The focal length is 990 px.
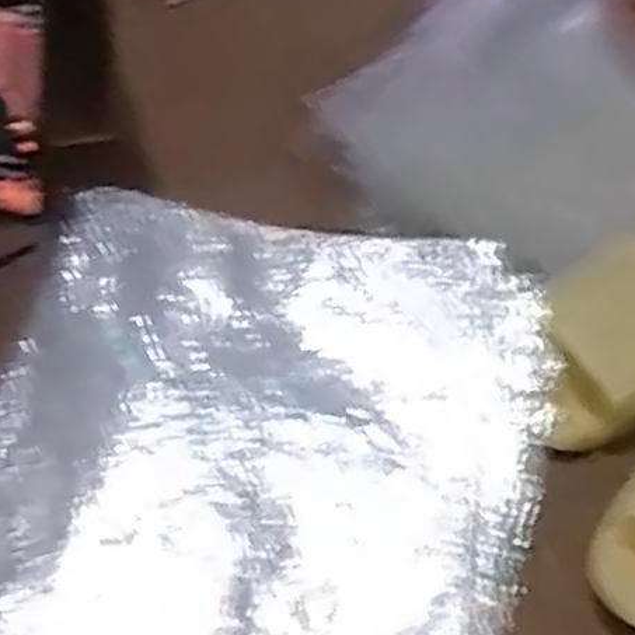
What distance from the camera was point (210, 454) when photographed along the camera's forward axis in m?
0.604

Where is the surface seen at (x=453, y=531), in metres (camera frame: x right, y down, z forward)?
(0.078, 0.124, 0.577)

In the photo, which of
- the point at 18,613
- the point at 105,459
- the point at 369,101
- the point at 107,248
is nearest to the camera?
the point at 18,613

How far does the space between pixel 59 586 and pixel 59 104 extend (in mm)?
344

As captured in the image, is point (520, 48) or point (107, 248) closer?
point (107, 248)

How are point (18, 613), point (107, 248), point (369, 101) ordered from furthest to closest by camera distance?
point (369, 101) > point (107, 248) > point (18, 613)

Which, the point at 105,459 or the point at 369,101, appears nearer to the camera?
the point at 105,459

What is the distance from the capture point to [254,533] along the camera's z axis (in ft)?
1.883

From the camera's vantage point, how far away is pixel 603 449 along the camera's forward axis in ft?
2.143

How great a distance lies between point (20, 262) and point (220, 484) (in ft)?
0.751

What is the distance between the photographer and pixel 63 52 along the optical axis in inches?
25.98

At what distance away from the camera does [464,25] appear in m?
0.879

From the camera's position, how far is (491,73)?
838mm

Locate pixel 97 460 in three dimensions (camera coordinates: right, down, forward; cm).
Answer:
(-13.2, 8.6, 58.9)

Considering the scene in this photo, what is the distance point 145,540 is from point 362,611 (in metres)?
0.129

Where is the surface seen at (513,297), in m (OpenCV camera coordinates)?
(0.130, -0.013, 0.660)

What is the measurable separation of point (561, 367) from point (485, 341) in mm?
51

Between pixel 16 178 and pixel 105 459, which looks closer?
pixel 105 459

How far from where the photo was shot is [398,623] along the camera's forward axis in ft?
1.780

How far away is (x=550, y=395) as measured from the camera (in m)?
0.639

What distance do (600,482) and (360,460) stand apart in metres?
0.155

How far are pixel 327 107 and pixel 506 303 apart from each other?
0.243 meters

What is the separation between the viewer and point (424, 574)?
56.0cm
